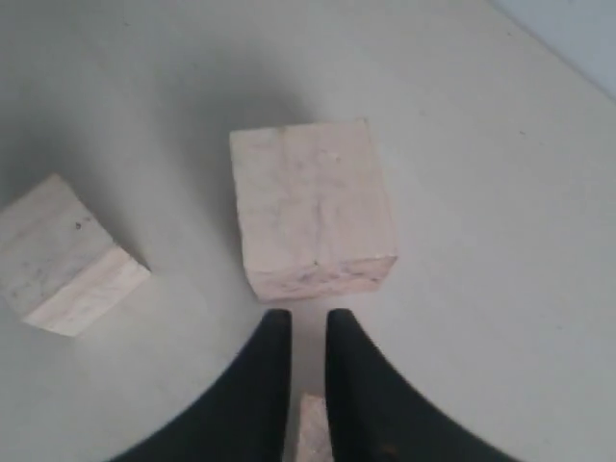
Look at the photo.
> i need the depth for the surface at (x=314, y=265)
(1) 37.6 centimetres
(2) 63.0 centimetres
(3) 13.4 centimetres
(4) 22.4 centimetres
(4)
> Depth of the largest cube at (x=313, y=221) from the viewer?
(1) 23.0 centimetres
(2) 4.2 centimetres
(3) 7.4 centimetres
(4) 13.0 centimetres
(1)
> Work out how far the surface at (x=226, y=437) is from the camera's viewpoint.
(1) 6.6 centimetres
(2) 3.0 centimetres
(1)
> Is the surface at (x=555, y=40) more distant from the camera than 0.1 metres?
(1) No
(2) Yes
(2)
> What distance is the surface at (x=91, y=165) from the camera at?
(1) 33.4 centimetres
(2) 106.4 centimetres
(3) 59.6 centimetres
(1)
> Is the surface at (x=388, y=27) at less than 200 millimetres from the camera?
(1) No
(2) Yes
(1)
